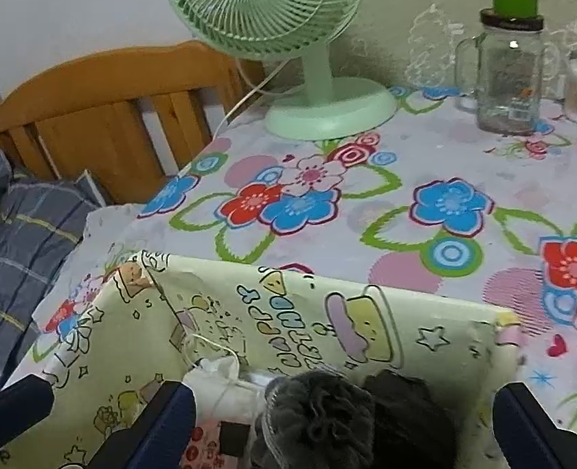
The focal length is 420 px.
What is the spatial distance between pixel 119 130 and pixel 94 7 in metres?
0.277

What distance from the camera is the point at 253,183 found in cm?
45.0

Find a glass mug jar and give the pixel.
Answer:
(512,71)

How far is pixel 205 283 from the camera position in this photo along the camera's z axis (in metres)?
0.207

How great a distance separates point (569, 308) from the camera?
0.798ft

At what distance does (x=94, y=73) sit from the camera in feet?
2.506

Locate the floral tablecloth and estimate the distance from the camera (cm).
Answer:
(484, 229), 32.2 cm

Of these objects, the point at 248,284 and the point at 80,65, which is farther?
the point at 80,65

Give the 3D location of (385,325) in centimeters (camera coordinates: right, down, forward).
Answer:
(4.1, 3.8, 17.2)

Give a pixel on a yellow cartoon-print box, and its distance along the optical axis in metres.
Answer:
(278, 305), 0.193 metres

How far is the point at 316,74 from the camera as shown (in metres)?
0.511

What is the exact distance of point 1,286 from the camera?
753mm

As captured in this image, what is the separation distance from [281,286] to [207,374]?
0.084m

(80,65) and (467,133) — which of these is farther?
(80,65)

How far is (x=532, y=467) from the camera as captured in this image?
74 mm

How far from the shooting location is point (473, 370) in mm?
163

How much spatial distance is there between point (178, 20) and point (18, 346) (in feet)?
2.219

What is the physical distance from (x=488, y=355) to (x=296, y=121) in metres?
0.412

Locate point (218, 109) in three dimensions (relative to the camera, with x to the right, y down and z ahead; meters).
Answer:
(-0.131, -0.229, 0.747)

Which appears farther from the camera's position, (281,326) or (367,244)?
(367,244)
